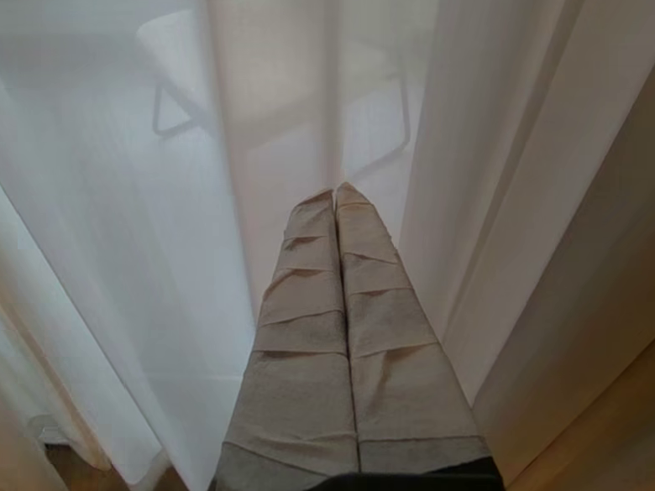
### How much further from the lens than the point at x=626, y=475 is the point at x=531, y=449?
about 11.7 centimetres

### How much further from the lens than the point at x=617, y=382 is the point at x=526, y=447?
about 15.9 centimetres

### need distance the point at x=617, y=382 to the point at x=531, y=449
about 19.8 centimetres

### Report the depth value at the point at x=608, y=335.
about 51.0 centimetres

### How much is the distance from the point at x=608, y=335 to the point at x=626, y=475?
about 16.5 centimetres

